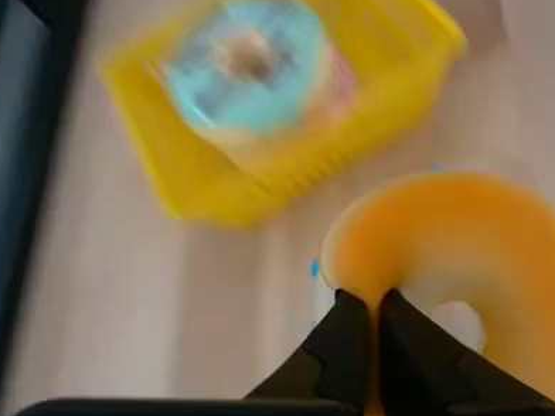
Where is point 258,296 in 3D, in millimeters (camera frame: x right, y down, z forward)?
(-9, 46, 238)

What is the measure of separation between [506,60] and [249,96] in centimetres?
14.8

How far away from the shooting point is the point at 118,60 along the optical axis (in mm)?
253

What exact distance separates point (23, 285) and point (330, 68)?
0.719 feet

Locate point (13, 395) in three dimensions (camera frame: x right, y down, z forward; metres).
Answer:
(-0.143, 0.103, 0.259)

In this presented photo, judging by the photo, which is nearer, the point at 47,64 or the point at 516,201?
the point at 516,201

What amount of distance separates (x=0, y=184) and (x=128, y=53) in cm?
12.3

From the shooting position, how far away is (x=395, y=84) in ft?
0.65

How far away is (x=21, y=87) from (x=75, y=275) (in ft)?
5.38

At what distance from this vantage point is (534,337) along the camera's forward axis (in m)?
0.10

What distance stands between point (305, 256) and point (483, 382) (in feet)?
0.59

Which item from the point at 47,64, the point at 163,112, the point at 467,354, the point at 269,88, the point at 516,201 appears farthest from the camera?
the point at 47,64

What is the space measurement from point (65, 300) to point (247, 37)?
0.18 meters

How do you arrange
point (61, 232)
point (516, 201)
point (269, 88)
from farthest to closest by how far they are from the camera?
1. point (61, 232)
2. point (269, 88)
3. point (516, 201)

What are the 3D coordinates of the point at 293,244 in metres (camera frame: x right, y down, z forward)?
(0.009, 0.019, 0.243)

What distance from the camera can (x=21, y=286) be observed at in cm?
28.4

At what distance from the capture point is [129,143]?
1.004 feet

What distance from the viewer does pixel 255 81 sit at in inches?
8.35

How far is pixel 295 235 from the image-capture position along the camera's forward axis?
24.5cm

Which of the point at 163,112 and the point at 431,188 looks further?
the point at 163,112

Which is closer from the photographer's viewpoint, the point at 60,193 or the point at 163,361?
the point at 163,361

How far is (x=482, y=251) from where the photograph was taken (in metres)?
0.11

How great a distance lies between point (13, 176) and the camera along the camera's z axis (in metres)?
0.30
